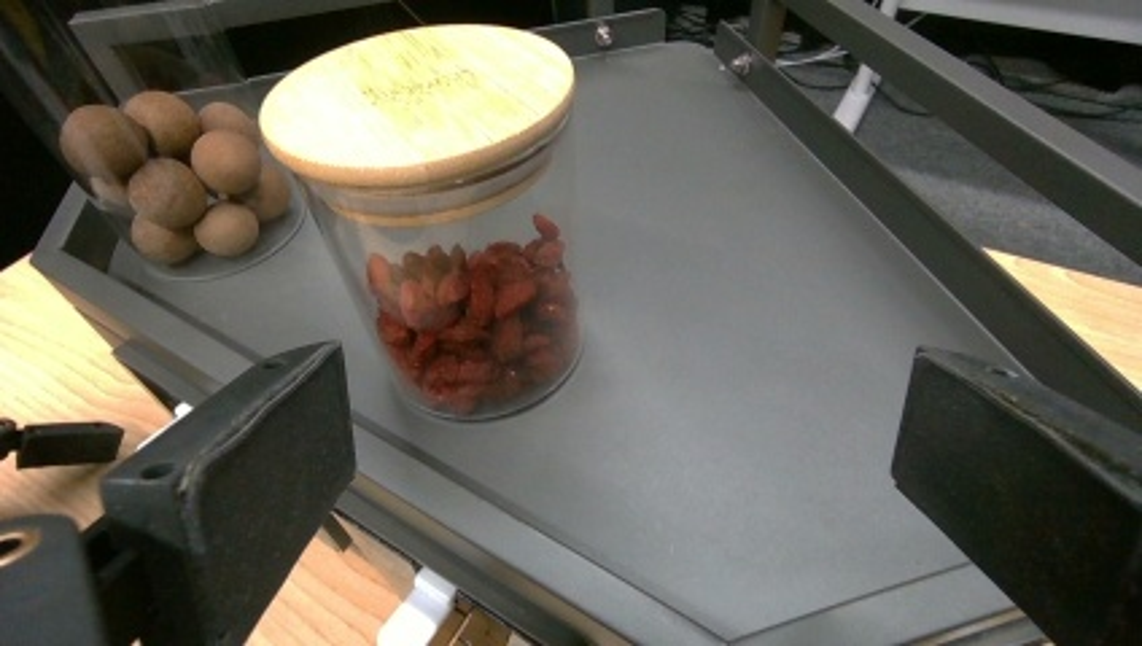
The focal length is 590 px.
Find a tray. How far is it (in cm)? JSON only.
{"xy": [677, 510], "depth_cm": 14.9}
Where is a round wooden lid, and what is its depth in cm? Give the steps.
Location: (413, 109)
Endpoints: (265, 134), (572, 78)
Size in the image = sqrt((572 - 265)^2 + (134 - 78)^2) = 312 px
Real size: about 6.3 cm
Distance from the camera = focal length * real size / size in the image = 590 * 6.3 / 312 = 11.9 cm
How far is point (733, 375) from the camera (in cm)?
17.6
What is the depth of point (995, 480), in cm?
7.1
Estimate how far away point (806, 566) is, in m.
0.138
